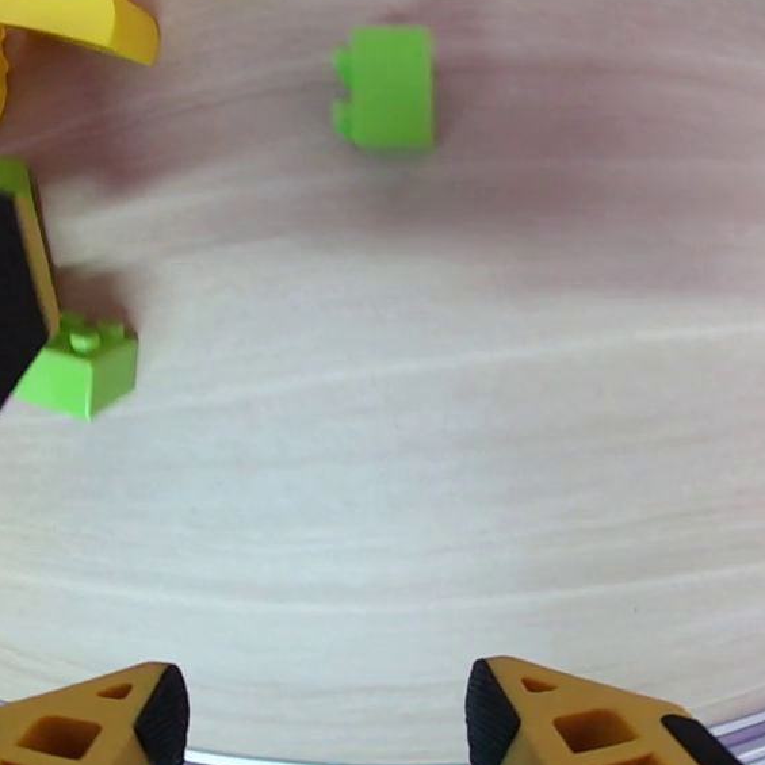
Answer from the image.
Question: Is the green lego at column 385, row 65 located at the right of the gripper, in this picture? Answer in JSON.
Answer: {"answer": true}

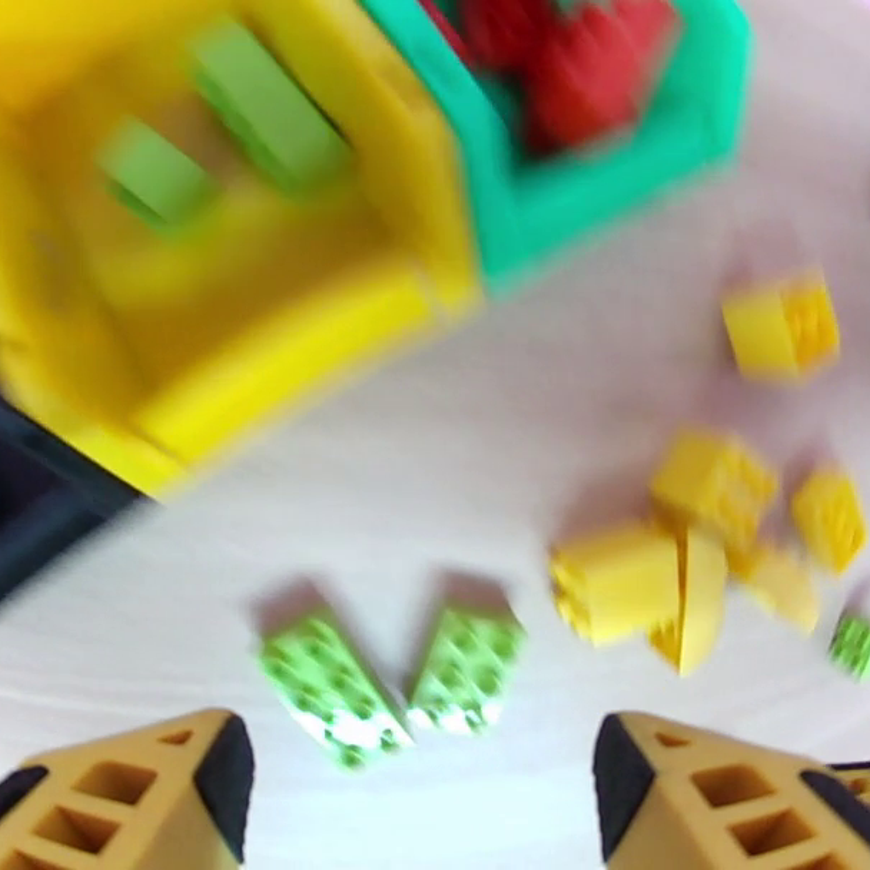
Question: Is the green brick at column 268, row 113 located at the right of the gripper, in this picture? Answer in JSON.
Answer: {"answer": false}

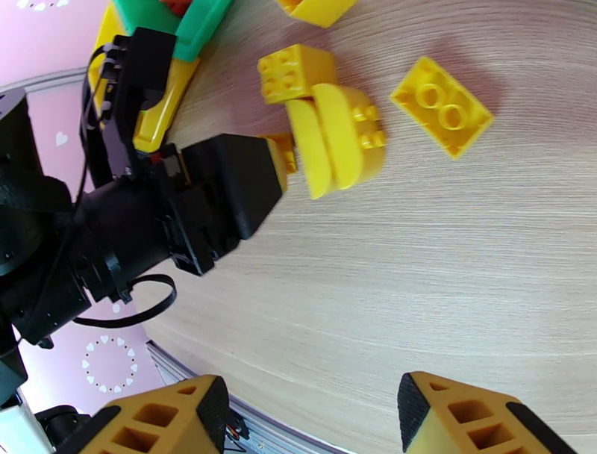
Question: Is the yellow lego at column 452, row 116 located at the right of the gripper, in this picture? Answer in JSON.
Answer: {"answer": true}

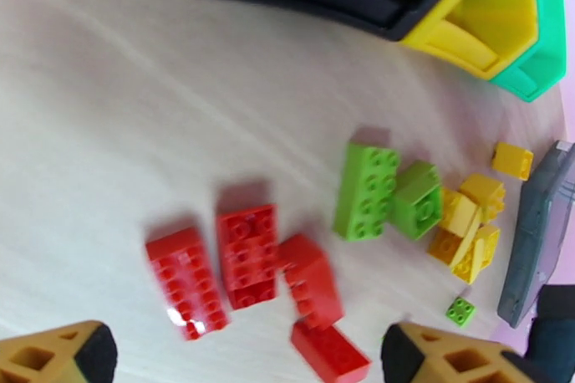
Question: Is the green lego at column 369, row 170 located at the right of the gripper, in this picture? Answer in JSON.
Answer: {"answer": true}

